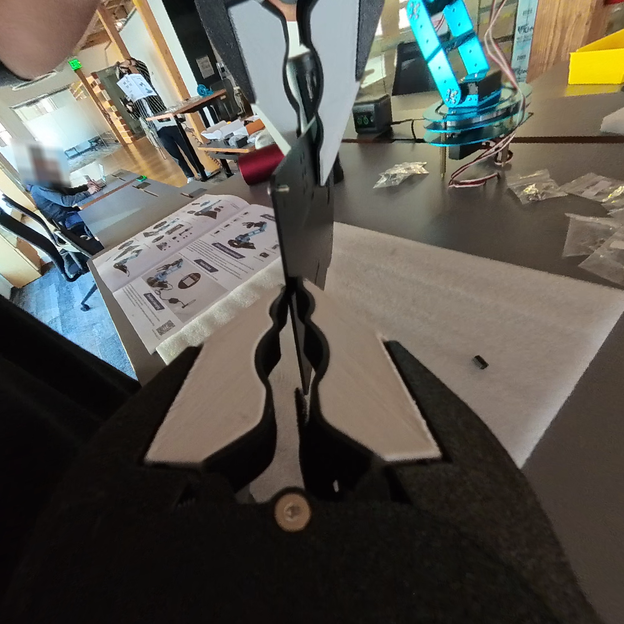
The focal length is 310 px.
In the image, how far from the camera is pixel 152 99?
399.7 centimetres

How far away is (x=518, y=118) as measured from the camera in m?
0.37

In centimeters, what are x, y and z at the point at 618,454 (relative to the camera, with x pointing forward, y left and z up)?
(16.7, -15.8, -7.4)

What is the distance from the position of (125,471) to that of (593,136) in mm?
584

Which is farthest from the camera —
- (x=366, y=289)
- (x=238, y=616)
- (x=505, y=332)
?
(x=366, y=289)

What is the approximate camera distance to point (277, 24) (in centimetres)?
15.4

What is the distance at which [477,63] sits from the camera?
40.4 cm

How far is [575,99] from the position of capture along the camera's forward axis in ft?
1.68

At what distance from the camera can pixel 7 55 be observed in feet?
0.76

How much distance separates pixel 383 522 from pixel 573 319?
0.25m

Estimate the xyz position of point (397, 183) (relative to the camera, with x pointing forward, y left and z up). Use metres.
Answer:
(0.461, -0.123, 0.187)

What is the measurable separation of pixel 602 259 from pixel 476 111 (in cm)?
23.6

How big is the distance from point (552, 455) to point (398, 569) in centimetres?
17.9

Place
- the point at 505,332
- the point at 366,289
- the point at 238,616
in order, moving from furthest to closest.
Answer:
the point at 366,289 > the point at 505,332 > the point at 238,616

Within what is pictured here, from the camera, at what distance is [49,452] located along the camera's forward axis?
0.15 m

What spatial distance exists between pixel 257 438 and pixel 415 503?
1.33 inches

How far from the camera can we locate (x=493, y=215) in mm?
347

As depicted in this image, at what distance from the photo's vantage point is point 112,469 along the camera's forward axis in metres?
0.06

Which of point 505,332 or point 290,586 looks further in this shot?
point 505,332

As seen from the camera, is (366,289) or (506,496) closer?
(506,496)

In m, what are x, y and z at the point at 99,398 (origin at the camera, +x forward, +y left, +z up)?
(0.226, 0.164, -0.067)

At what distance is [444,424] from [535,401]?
164 mm
